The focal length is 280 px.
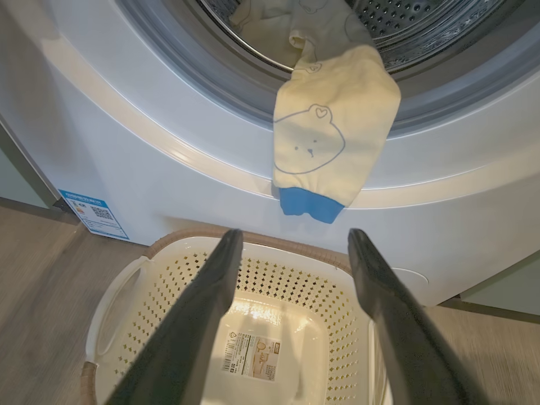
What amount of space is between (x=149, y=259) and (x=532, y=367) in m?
0.657

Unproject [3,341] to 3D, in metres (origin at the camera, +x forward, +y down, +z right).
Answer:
(0.416, 0.203, -0.390)

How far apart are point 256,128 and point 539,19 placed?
21.5cm

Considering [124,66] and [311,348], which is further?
[311,348]

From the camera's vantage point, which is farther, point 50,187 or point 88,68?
point 50,187

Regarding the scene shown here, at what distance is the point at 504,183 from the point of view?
0.706ft

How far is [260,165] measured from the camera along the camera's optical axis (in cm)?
28.5

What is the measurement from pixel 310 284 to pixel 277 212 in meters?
0.139

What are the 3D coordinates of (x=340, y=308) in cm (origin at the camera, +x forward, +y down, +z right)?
(38.6, 15.1, 10.0)

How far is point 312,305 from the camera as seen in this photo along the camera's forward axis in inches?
16.55

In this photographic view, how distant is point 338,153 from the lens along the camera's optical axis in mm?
243

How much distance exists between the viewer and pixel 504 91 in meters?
0.174

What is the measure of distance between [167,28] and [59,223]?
0.476m

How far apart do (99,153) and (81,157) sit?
0.032 meters

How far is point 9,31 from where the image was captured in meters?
0.217

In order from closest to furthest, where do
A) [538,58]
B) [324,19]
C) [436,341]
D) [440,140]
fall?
1. [436,341]
2. [538,58]
3. [440,140]
4. [324,19]

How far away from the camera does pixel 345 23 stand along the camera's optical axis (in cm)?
29.8

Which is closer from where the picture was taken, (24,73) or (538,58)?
(538,58)

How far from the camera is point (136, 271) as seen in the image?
0.346 meters

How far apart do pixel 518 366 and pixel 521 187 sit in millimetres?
428

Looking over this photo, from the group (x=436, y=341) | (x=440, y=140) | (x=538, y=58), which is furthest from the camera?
(x=440, y=140)

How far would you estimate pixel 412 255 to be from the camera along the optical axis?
0.332m

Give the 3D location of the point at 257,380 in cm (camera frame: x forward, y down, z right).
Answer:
(39.2, 25.2, -1.7)
